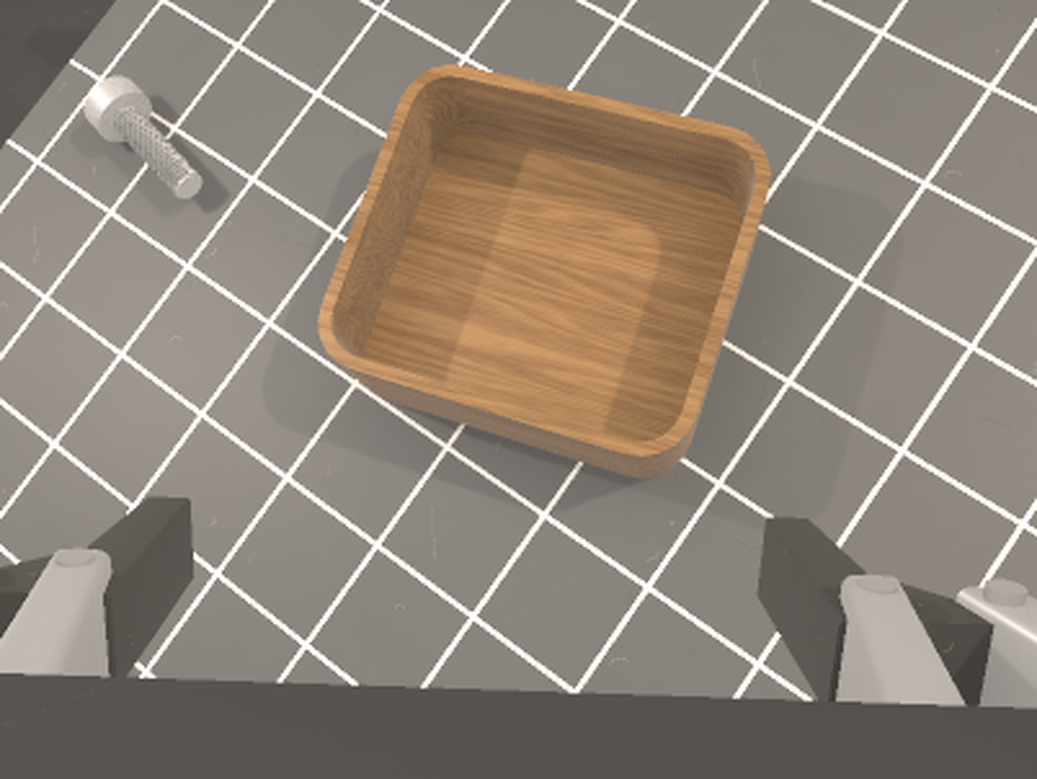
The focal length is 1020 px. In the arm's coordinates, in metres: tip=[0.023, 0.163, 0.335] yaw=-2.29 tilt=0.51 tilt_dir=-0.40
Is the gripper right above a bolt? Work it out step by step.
Bolt: at (135, 125)
Spot straight below the gripper: (593, 610)
Error right in the image ≈ -0.230 m
Error up in the image ≈ 0.232 m
Image right, in the arm's axes = (cos(yaw), sin(yaw)) = (cos(-2.29), sin(-2.29)) = (-0.659, -0.752)
Image up, in the arm's axes = (-sin(yaw), cos(yaw)) = (0.752, -0.659)
Move = error right × image right + error up × image up = -0.230 × (-0.659, -0.752) + 0.232 × (0.752, -0.659) = (0.326, 0.020) m
New position = tip + move = (0.023, 0.163) + (0.326, 0.020) = (0.349, 0.183) m
Distance to move = √(0.326² + 0.020²) = 0.327 m
Lined up (within 0.02 m)? 0.327 ≥ 0.02, so no
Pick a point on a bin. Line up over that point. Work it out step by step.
Bin: at (548, 266)
Spot straight below the gripper: (593, 610)
Error right in the image ≈ -0.023 m
Error up in the image ≈ 0.158 m
Image right, in the arm's axes = (cos(yaw), sin(yaw)) = (cos(-2.29), sin(-2.29)) = (-0.659, -0.752)
Image up, in the arm's axes = (-sin(yaw), cos(yaw)) = (0.752, -0.659)
Move = error right × image right + error up × image up = -0.023 × (-0.659, -0.752) + 0.158 × (0.752, -0.659) = (0.134, -0.087) m
New position = tip + move = (0.023, 0.163) + (0.134, -0.087) = (0.157, 0.076) m
Distance to move = √(0.134² + (-0.087)²) = 0.160 m
Lined up before the move (within 0.02 m)? 0.160 ≥ 0.02, so no
